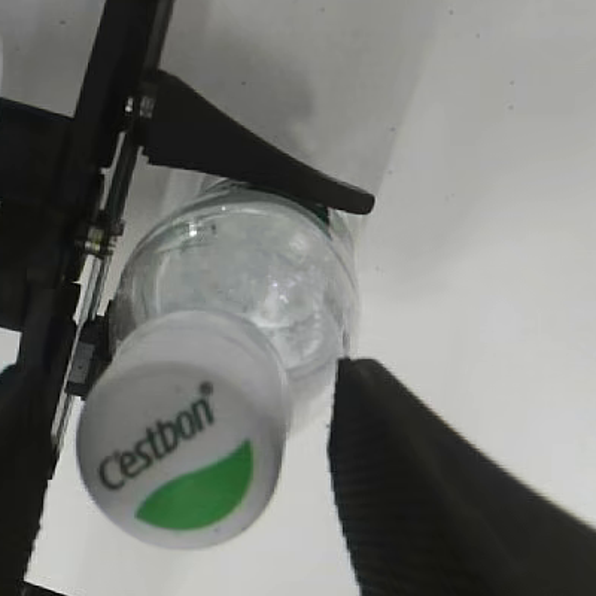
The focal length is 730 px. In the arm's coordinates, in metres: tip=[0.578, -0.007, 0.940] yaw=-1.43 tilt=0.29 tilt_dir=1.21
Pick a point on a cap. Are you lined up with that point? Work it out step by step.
Cap: pixel (184, 429)
Spot straight below the gripper: (190, 414)
Gap right in the picture ≈ 0.002 m
Gap up in the picture ≈ 0.005 m (as if seen from straight overhead; perspective puts the point's pixel below the landing spot)
Picture right, in the arm's axes = (cos(yaw), sin(yaw)) = (cos(-1.43), sin(-1.43)) = (0.140, -0.990)
Picture up, in the arm's axes = (-sin(yaw), cos(yaw)) = (0.990, 0.140)
Move = gap right × picture right + gap up × picture up = 0.002 × (0.140, -0.990) + 0.005 × (0.990, 0.140) = (0.005, -0.001) m
New position = tip + move = (0.578, -0.007) + (0.005, -0.001) = (0.583, -0.008) m
Distance to move = √(0.005² + (-0.001)²) = 0.005 m
Lined up (within 0.02 m)? 0.005 < 0.02, so yes
